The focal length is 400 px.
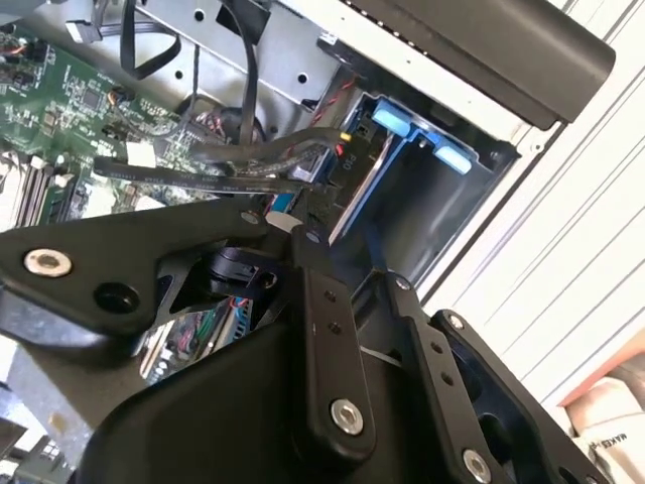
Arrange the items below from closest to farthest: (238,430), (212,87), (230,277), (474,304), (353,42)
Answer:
1. (238,430)
2. (230,277)
3. (353,42)
4. (212,87)
5. (474,304)

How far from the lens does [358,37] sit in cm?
14.3

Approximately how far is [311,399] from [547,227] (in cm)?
35.3

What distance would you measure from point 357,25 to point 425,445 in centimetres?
13.4

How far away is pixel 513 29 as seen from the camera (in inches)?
5.54

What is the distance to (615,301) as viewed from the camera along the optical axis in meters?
0.38

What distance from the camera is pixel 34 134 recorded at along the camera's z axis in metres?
0.31

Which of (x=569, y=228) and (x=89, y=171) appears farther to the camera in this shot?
(x=569, y=228)

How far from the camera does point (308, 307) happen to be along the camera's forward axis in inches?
3.35

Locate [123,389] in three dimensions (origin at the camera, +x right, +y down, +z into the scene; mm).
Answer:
(-32, 24, 63)

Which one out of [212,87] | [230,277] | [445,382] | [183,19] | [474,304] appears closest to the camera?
[445,382]

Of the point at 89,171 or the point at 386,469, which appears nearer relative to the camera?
the point at 386,469

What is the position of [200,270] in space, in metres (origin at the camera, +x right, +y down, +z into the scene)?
(-0.031, 0.007, 0.101)

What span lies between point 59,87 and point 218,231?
0.28 m

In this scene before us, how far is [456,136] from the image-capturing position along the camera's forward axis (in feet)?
0.56

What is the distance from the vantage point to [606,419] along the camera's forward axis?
51.5 cm

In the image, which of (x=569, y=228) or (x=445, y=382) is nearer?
(x=445, y=382)

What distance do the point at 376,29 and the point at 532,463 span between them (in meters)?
0.14

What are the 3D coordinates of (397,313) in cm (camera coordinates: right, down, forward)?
(2.0, 1.9, 10.5)

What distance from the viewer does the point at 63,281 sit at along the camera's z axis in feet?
0.21

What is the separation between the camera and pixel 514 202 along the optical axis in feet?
1.13

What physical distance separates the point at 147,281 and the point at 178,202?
0.27 meters

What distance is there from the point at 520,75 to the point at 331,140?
75 millimetres
